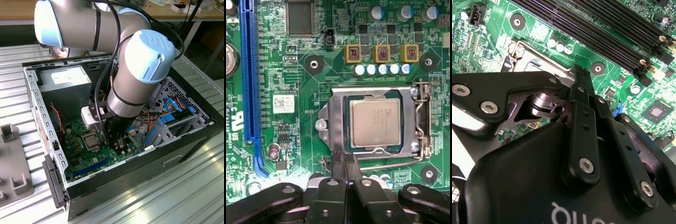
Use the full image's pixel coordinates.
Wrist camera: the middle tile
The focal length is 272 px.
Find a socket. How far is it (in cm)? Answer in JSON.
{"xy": [416, 115], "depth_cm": 17.6}
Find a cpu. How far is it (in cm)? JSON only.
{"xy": [373, 122], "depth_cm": 16.9}
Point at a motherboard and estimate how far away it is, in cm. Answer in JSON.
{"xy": [319, 46], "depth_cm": 17.0}
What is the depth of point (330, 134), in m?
0.169
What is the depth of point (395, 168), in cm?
17.8
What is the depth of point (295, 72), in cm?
16.9
